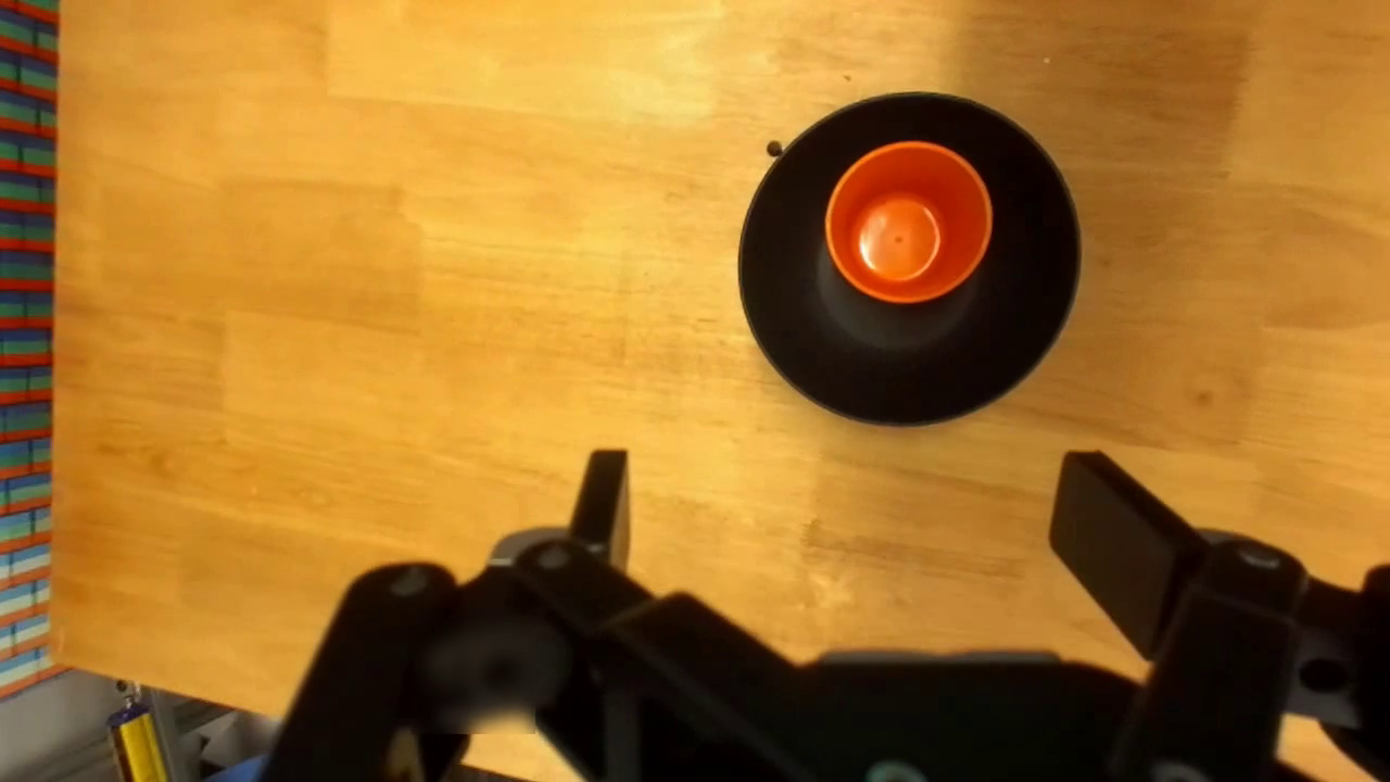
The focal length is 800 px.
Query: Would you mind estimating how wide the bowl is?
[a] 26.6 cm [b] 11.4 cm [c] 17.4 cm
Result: c
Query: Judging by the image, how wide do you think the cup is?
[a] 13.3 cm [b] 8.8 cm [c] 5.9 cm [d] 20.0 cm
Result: b
